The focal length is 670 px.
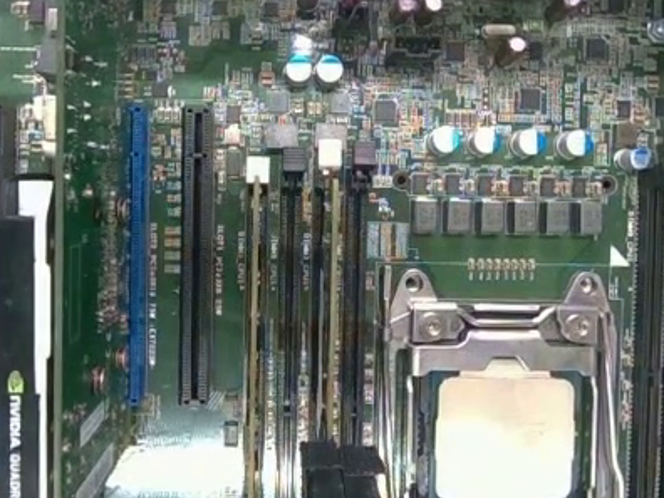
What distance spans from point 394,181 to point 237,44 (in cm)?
6.5

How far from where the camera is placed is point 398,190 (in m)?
0.210

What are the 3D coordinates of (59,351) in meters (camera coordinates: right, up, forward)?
(-0.056, -0.021, 0.134)

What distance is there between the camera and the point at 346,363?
8.29 inches

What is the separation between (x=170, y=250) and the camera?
205 mm

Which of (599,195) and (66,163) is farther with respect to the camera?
(599,195)

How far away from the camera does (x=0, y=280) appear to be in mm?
134

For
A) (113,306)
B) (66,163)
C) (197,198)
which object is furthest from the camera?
(197,198)

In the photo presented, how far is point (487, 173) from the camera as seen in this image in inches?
8.33

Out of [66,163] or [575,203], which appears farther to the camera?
[575,203]

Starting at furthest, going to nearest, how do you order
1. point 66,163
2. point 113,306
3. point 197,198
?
point 197,198, point 113,306, point 66,163

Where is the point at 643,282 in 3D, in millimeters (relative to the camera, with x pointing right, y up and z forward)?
(99, -10, 217)

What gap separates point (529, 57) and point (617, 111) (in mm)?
34

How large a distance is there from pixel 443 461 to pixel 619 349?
68 mm

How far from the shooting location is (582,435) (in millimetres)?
219

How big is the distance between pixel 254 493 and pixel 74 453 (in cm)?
7.6

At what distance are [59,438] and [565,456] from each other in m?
0.152

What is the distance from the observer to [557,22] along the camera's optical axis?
0.211 meters

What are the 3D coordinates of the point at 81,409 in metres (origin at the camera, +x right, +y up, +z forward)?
(-0.056, -0.036, 0.148)

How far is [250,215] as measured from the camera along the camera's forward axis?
0.651 feet

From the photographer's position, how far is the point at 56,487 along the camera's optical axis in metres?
0.136

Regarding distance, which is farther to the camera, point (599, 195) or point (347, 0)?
point (599, 195)

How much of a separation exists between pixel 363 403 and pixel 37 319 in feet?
0.359
